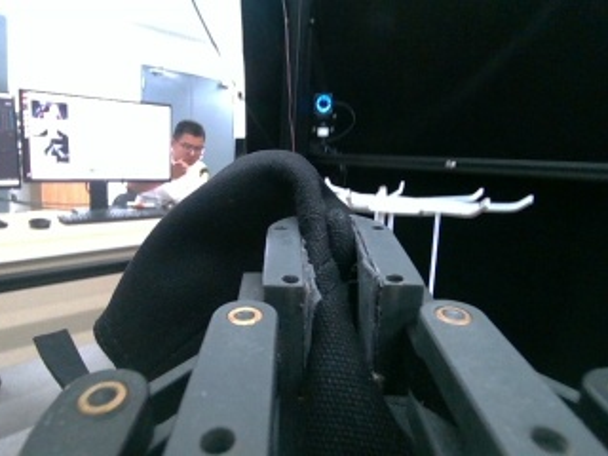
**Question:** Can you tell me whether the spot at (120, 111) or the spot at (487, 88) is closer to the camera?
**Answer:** the spot at (487, 88)

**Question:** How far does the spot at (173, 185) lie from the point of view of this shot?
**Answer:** around 7.1 feet

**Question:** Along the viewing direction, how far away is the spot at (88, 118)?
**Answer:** around 5.7 feet

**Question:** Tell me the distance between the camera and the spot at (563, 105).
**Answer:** around 3.7 feet

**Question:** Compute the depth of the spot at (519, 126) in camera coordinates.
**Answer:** around 3.9 feet

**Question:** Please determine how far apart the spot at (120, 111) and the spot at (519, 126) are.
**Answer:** around 5.3 feet

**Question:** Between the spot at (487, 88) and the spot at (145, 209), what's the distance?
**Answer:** around 5.0 feet

